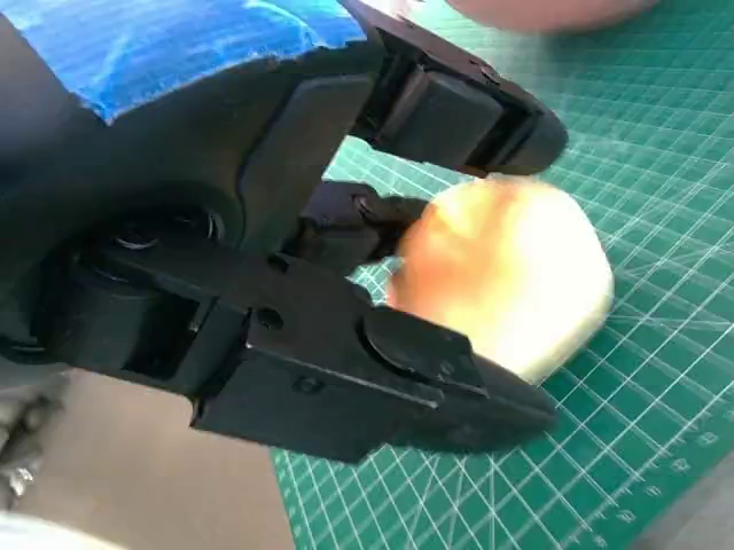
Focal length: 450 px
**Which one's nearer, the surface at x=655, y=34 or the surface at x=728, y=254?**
the surface at x=728, y=254

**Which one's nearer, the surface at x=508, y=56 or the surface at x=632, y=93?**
the surface at x=632, y=93

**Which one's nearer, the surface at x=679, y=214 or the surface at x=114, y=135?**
the surface at x=114, y=135

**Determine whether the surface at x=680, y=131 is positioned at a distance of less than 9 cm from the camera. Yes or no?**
no

